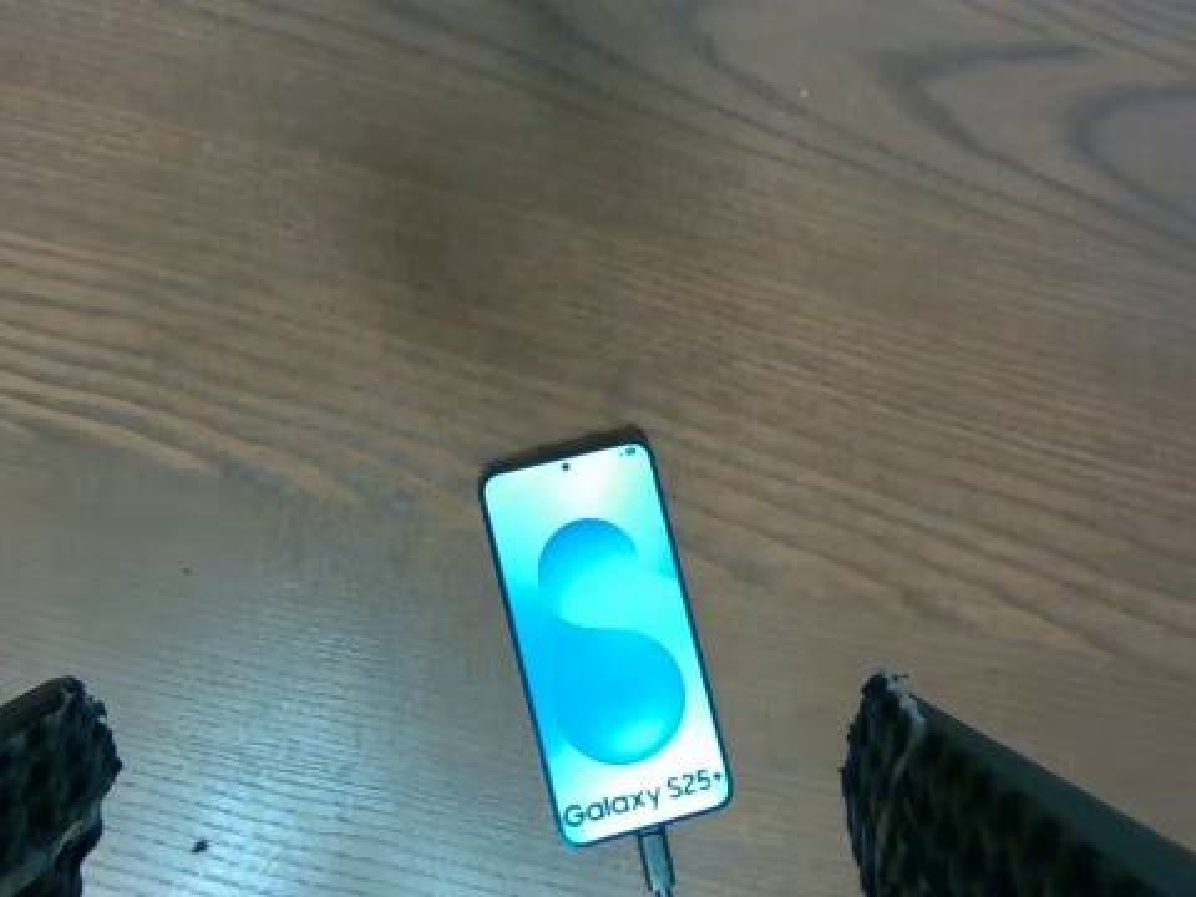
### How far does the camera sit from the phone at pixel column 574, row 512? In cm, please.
roughly 33.5 cm

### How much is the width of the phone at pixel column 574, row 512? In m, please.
roughly 0.074 m

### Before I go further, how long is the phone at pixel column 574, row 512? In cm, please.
roughly 16.2 cm

